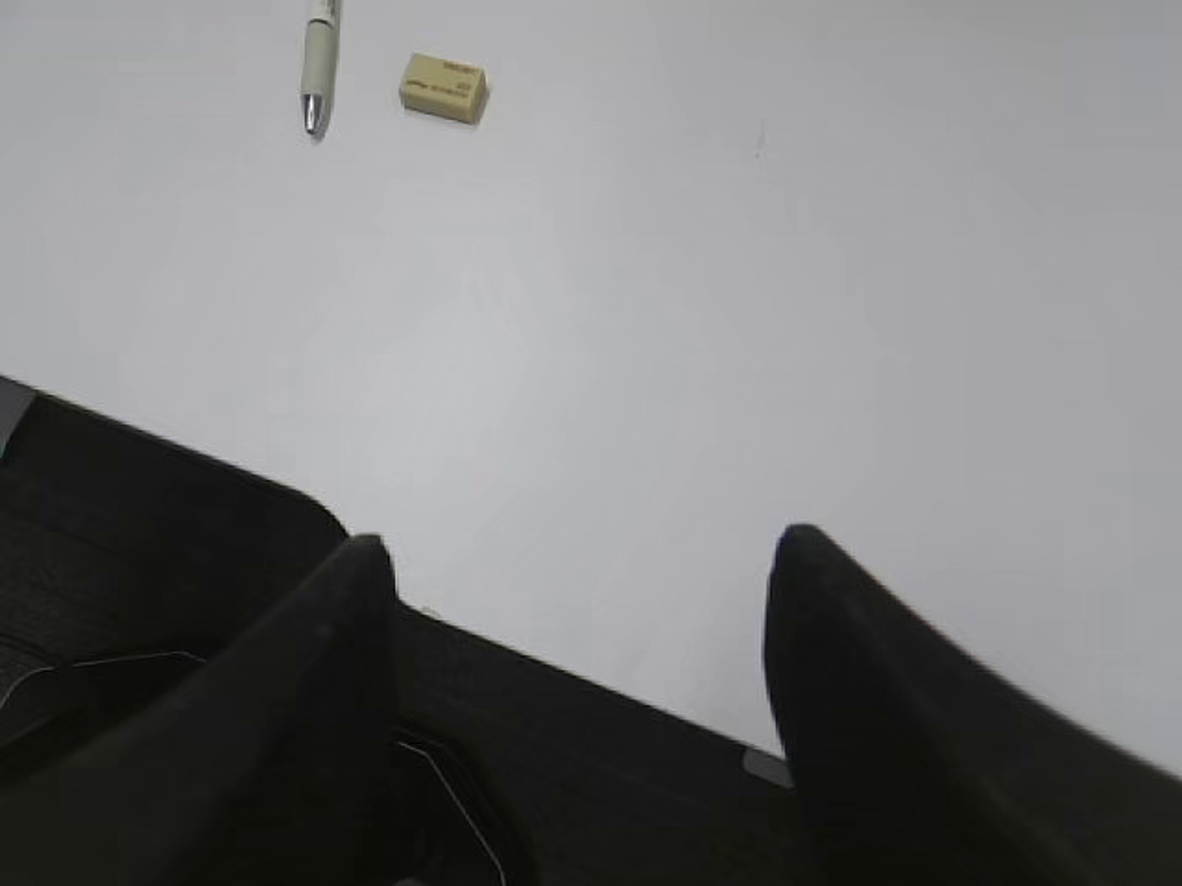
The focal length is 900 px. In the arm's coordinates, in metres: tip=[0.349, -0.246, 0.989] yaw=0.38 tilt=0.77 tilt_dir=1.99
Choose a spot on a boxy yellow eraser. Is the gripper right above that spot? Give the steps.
Boxy yellow eraser: pixel (436, 87)
Where the gripper would land: (599, 682)
Error right in the image ≈ -0.063 m
Error up in the image ≈ 0.241 m
Image right, in the arm's axes = (cos(yaw), sin(yaw)) = (cos(0.38), sin(0.38)) = (0.929, 0.371)
Image up, in the arm's axes = (-sin(yaw), cos(yaw)) = (-0.371, 0.929)
Move = error right × image right + error up × image up = -0.063 × (0.929, 0.371) + 0.241 × (-0.371, 0.929) = (-0.148, 0.201) m
Target = tip + move = (0.349, -0.246) + (-0.148, 0.201) = (0.201, -0.045) m
Length of the move = √((-0.148)² + 0.201²) = 0.250 m
Lined up (within 0.02 m)? 0.250 ≥ 0.02, so no
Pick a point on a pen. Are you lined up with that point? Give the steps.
Pen: pixel (318, 82)
Where the gripper would land: (599, 682)
Error right in the image ≈ -0.113 m
Error up in the image ≈ 0.245 m
Image right, in the arm's axes = (cos(yaw), sin(yaw)) = (cos(0.38), sin(0.38)) = (0.929, 0.371)
Image up, in the arm's axes = (-sin(yaw), cos(yaw)) = (-0.371, 0.929)
Move = error right × image right + error up × image up = -0.113 × (0.929, 0.371) + 0.245 × (-0.371, 0.929) = (-0.196, 0.186) m
Target = tip + move = (0.349, -0.246) + (-0.196, 0.186) = (0.153, -0.060) m
Length of the move = √((-0.196)² + 0.186²) = 0.270 m
Lined up (within 0.02 m)? 0.270 ≥ 0.02, so no
